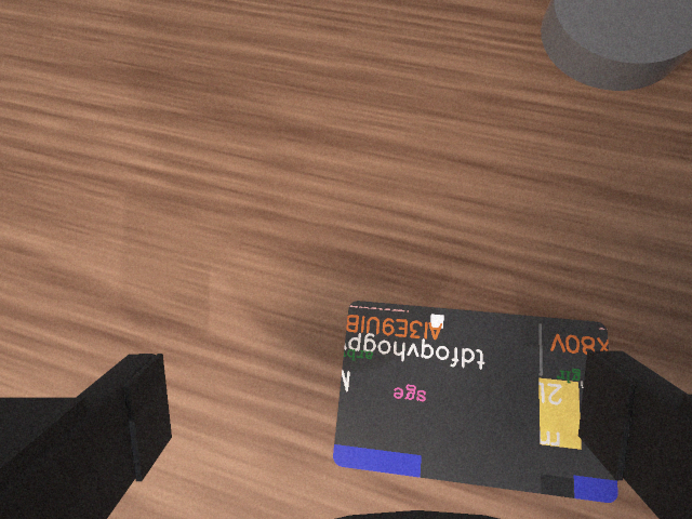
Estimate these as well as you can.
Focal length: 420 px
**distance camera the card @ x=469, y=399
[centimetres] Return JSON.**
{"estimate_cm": 13.7}

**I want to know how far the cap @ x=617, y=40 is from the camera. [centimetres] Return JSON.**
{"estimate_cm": 15.4}

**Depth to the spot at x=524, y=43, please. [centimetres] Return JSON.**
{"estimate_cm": 17.5}

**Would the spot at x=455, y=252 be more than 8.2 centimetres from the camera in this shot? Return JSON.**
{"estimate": true}

